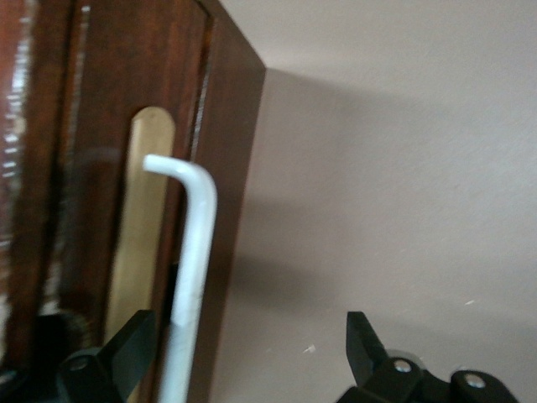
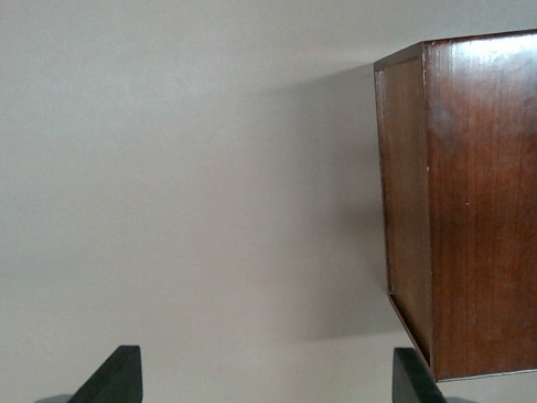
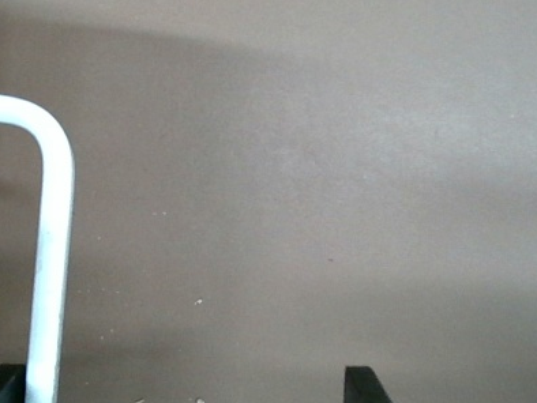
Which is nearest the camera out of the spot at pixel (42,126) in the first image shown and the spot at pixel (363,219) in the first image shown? Checking the spot at pixel (42,126) in the first image shown against the spot at pixel (363,219) in the first image shown, the one with less depth is the spot at pixel (42,126) in the first image shown.
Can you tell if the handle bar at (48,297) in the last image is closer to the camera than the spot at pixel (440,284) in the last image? Yes
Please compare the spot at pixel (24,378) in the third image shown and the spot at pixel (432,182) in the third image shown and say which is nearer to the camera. Depth-wise, of the spot at pixel (24,378) in the third image shown and the spot at pixel (432,182) in the third image shown, the nearer is the spot at pixel (24,378) in the third image shown.
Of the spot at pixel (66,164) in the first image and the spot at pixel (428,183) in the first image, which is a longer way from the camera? For the spot at pixel (66,164) in the first image versus the spot at pixel (428,183) in the first image, the deeper object is the spot at pixel (428,183) in the first image.
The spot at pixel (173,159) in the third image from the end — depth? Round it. The range from the camera to the spot at pixel (173,159) in the third image from the end is 14 cm.
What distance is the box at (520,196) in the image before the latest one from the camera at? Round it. Measured from the camera, the box at (520,196) in the image before the latest one is 39 cm away.
